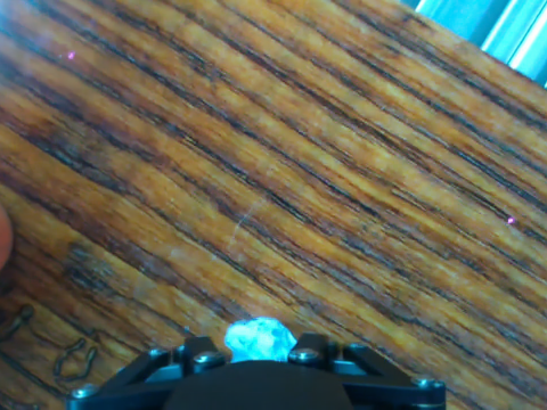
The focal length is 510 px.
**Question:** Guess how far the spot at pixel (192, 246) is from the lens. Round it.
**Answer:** About 27cm.

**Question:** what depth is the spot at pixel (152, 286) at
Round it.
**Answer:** About 27cm.

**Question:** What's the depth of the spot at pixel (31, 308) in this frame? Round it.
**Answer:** About 27cm.

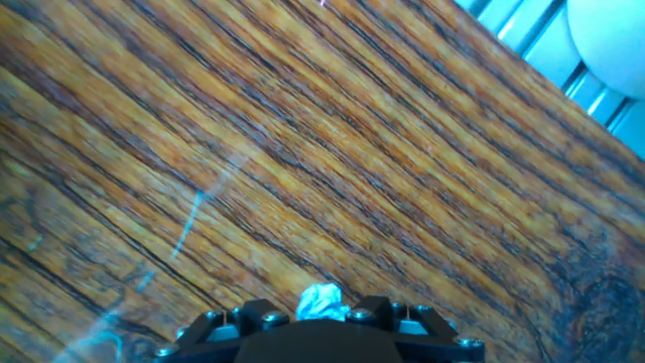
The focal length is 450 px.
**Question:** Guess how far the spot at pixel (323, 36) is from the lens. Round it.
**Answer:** About 27cm.

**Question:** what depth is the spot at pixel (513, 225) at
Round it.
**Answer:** About 30cm.

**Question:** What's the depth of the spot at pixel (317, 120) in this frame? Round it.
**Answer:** About 27cm.

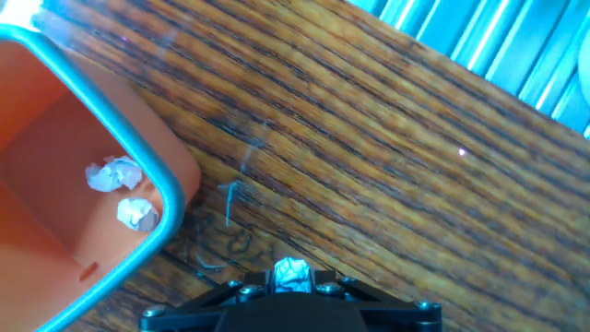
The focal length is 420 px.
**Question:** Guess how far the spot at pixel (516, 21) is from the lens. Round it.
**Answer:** About 40cm.

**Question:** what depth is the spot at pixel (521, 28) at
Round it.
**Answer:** About 40cm.

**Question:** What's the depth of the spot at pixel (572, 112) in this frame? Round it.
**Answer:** About 41cm.

